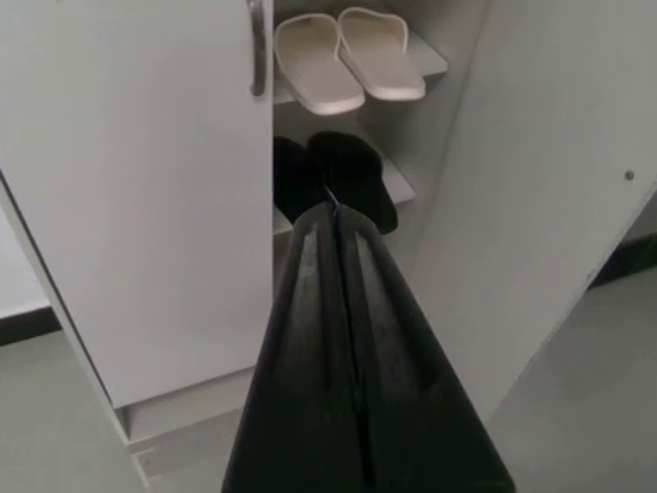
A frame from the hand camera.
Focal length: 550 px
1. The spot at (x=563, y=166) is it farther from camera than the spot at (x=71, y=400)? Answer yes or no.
no
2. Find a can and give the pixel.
I'd need a view that shows the can, and this one doesn't.
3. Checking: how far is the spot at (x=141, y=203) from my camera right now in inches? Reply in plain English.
Measured from the camera, the spot at (x=141, y=203) is 22.8in away.
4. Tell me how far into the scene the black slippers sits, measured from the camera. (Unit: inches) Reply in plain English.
The camera is separated from the black slippers by 34.7in.
